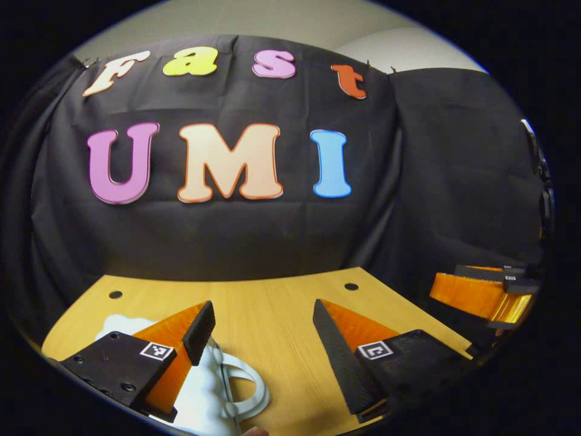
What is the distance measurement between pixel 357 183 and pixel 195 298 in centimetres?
74.9

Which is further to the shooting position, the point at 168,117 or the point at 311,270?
the point at 311,270

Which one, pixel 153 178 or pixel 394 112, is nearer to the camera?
pixel 153 178

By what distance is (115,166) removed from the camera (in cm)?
42.2

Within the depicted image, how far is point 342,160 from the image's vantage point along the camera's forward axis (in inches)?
27.13

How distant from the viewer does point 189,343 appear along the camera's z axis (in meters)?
0.072

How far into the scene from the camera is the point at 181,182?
1.727 ft

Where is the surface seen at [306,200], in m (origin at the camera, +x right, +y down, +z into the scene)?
(0.058, -0.071, 0.681)

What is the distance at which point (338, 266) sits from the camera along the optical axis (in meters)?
0.820

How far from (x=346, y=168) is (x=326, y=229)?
0.924 ft

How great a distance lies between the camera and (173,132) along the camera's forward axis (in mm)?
471

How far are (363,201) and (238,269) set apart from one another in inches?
23.07

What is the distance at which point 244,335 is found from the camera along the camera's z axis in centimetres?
35.9

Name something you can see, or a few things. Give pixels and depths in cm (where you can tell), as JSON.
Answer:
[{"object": "looped handle", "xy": [259, 395]}, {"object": "wooden table", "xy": [272, 354], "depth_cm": 30.6}, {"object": "small white suitcase", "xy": [203, 396]}]

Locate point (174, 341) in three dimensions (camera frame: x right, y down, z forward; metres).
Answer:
(-0.058, 0.074, 0.068)

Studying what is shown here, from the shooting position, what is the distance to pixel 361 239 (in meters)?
0.818

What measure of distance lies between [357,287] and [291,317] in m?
0.277

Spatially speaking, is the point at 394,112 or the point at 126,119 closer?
the point at 126,119
